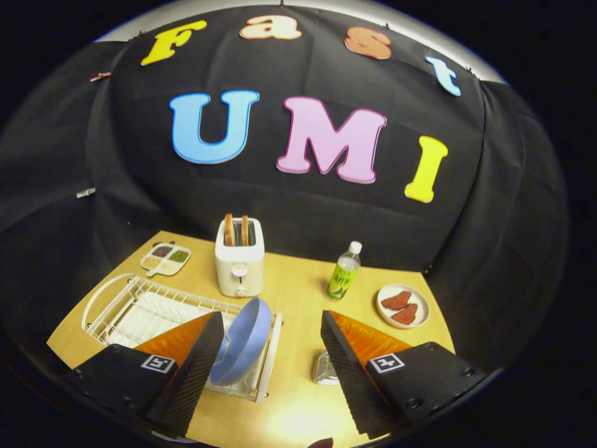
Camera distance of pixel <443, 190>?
It's 71.3 cm away.
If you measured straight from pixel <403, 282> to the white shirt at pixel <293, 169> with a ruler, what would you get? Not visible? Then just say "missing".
missing
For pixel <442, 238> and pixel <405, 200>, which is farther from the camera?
It would be pixel <442, 238>.
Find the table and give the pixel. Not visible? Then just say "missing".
<296, 292>
